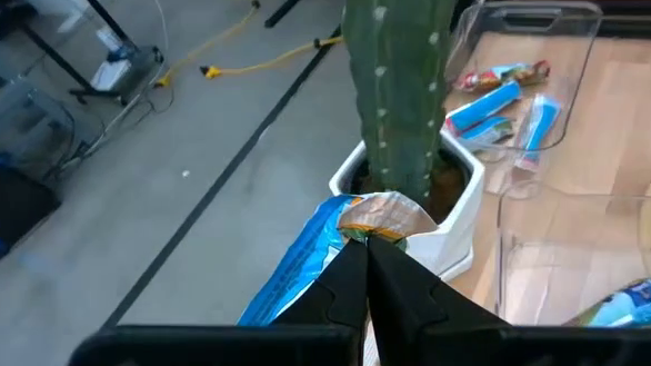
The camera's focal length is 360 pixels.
measured depth of the tall green cactus = 0.23 m.
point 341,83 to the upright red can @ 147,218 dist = Not in view.
estimated depth of point 173,89 = 2.80 m.
